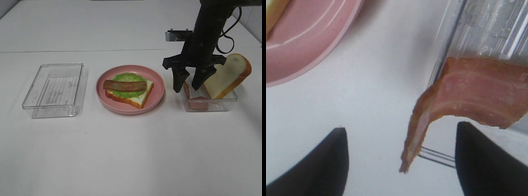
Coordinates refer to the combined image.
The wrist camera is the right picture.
- fingertip plane to the curled ham slice @ (482, 96) (metres): 0.059
- the curled ham slice @ (482, 96) lateral offset (metres): 0.058 to the right
